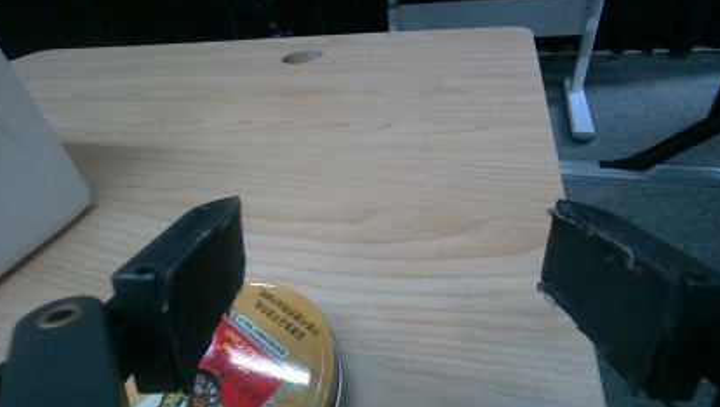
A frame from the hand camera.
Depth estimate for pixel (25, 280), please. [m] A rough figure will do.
0.19 m.
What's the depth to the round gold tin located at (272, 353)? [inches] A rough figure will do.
5 in, roughly.
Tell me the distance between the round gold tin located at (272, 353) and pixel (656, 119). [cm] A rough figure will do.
My estimate is 161 cm.
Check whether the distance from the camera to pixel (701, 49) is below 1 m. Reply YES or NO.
NO
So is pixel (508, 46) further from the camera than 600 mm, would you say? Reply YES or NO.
NO
